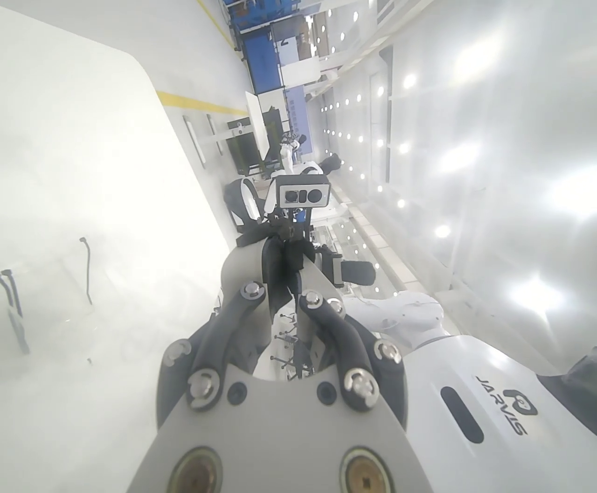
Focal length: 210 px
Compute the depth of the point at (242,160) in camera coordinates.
~3210 mm
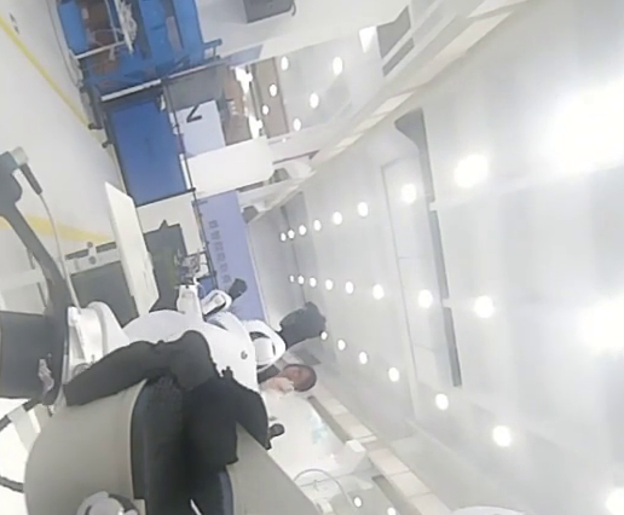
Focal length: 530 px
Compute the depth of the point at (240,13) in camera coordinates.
~5940 mm
